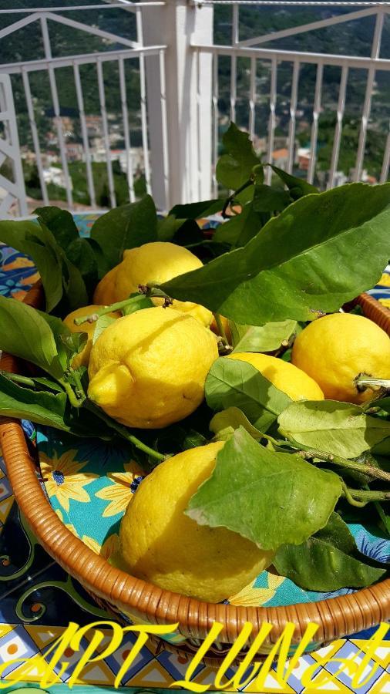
The width across the green lemon leaf near (265, 495) works out to 48 mm.
The span of the yellow lemon near (183, 537) from edge to edge is 78 mm.
A straight line from the yellow lemon near (183, 537) to the lemon stem near (105, 311) would be 171 mm long.
The lemon branch near (124, 432) and the green lemon leaf near (265, 495) are 136 mm apart.
